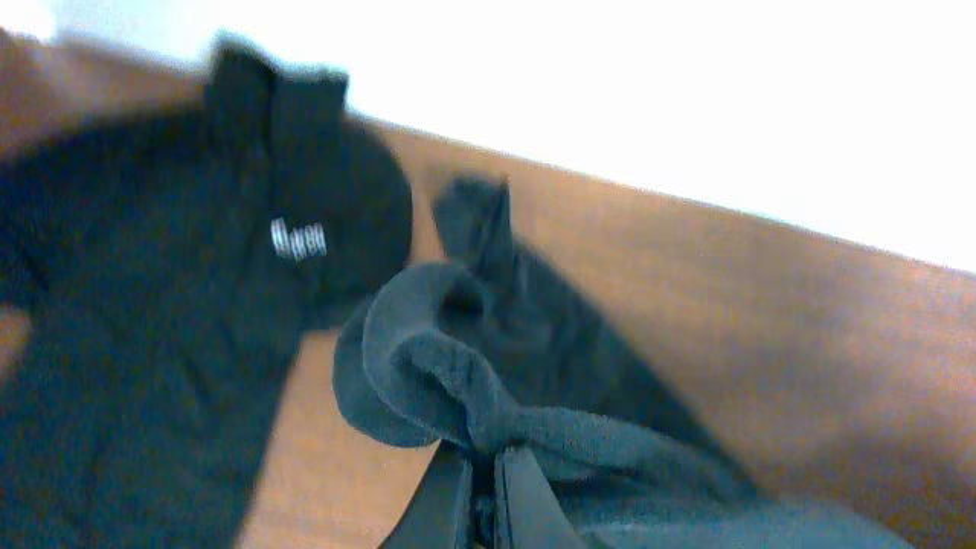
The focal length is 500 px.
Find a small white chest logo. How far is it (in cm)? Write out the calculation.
Position in the image: (299, 243)
Opposite edges: (272, 239), (324, 239)
Size in the image = 324 - 272 = 52 px
Physical size: about 4.5 cm
Distance = focal length * physical size / size in the image = 500 * 4.5 / 52 = 43.3 cm
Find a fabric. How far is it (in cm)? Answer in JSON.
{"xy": [205, 231], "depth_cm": 43.5}
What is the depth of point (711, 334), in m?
0.471
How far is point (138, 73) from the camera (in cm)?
52.0
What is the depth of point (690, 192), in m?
0.535
